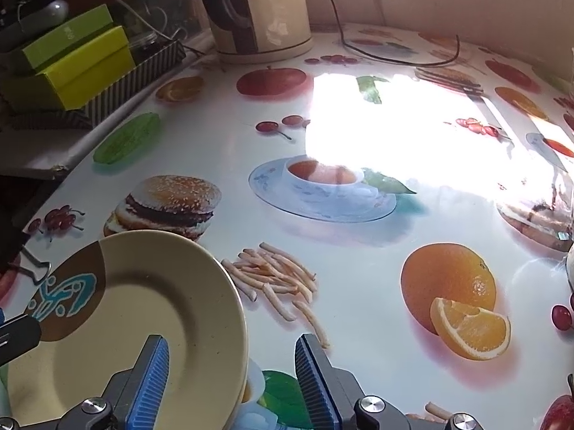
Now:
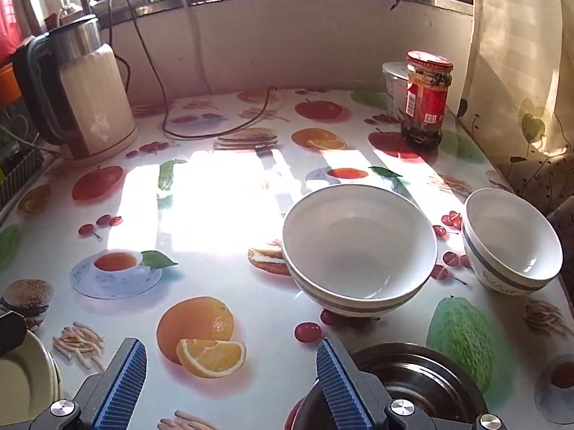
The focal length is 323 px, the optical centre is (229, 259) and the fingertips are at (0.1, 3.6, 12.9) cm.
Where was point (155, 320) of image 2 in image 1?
[397, 263]
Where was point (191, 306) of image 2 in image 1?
[443, 253]
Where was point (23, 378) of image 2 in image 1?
[174, 315]
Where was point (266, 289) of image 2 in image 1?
[522, 253]
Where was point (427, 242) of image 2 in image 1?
out of view
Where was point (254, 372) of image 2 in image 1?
[519, 360]
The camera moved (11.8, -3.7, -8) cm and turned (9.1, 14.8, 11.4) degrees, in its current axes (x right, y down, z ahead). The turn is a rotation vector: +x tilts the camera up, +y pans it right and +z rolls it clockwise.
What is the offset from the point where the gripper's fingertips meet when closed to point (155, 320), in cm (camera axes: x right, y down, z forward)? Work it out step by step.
In image 1: (397, 263)
Lens distortion: too large to triangulate
Depth by eye: about 27.2 cm
Right of the camera: about -6.4 cm
Down from the camera: about 5.3 cm
From the fingertips = (right, down, depth) - fingertips = (-6.4, 5.3, 27.2) - (0.1, 3.6, 12.9) = (-6.5, 1.7, 14.3) cm
Between the fingers? no
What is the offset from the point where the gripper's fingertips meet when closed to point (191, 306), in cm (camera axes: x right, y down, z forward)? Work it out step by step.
In image 1: (443, 253)
Lens distortion: too large to triangulate
Depth by eye: about 27.6 cm
Right of the camera = (x - centre x) * depth / focal length = (191 - 229) * 27.6 / 323 = -3.2 cm
Down from the camera = (y - centre y) * depth / focal length = (306 - 259) * 27.6 / 323 = 4.0 cm
From the fingertips = (right, down, depth) - fingertips = (-3.2, 4.0, 27.6) - (0.1, 3.6, 12.9) = (-3.3, 0.4, 14.7) cm
Between the fingers? no
